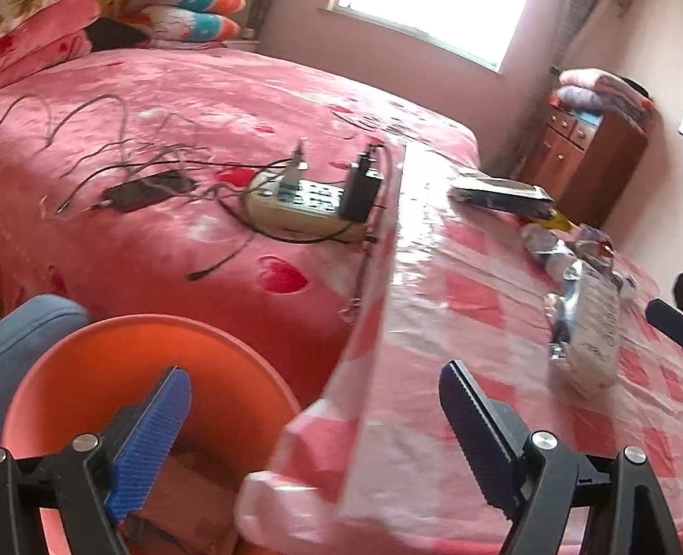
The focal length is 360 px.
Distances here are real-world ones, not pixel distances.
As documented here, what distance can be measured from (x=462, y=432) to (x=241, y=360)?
0.20m

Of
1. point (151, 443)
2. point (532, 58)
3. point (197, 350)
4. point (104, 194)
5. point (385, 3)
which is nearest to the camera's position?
point (151, 443)

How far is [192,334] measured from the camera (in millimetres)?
259

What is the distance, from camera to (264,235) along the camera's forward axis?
1.356 ft

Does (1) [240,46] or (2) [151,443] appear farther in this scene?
(1) [240,46]

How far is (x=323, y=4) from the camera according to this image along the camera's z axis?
7.355 feet

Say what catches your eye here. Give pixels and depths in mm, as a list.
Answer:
- wooden cabinet [587, 155]: 1365 mm
- phone [145, 193]: 417 mm
- power strip [302, 201]: 461 mm
- pink cover [180, 114]: 687 mm
- orange-pink bucket [133, 358]: 250 mm

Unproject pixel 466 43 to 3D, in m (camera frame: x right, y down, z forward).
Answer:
(0.998, -1.785, 2.193)

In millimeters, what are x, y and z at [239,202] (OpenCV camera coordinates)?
(-138, -102, 462)

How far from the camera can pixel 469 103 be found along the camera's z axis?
2373 mm

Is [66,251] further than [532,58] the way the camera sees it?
No

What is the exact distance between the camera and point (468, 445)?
0.284 ft

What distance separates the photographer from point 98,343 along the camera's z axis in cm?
22.2

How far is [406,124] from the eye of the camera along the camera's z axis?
3.713 ft

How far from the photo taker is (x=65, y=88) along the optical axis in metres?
0.71

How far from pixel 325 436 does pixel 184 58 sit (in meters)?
1.59

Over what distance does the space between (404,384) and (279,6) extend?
3183 millimetres

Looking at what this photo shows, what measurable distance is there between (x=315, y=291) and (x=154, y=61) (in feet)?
4.32
